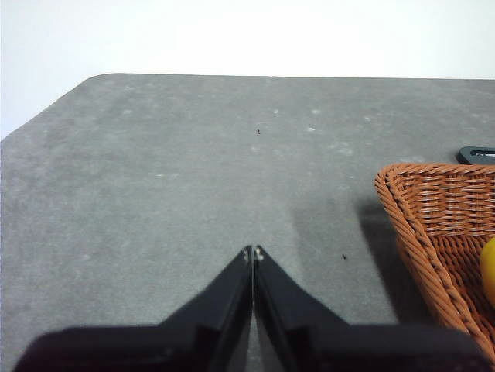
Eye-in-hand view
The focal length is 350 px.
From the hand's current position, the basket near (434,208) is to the right.
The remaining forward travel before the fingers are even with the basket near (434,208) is 16.4 centimetres.
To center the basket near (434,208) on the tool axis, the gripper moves 15.6 centimetres to the right and 5.3 centimetres down.
